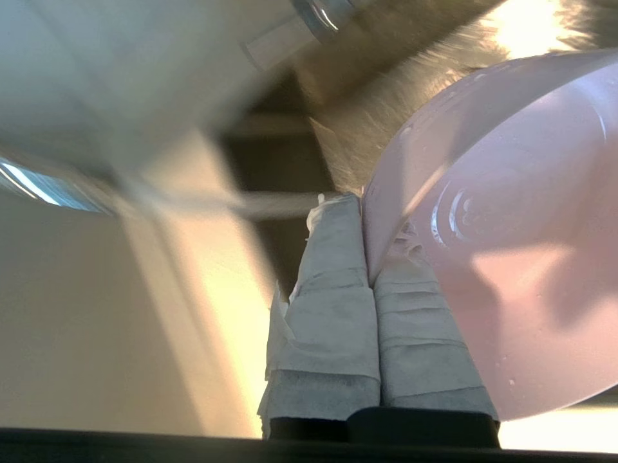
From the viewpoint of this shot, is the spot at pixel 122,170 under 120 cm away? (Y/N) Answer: Y
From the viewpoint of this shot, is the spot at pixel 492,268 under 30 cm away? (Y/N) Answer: Y
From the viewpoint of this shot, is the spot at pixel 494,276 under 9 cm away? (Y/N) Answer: N
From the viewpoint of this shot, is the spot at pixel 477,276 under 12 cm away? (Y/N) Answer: N
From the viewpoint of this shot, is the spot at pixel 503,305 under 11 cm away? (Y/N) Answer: N
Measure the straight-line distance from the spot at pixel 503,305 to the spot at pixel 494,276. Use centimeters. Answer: Best guess: 1.4 cm.
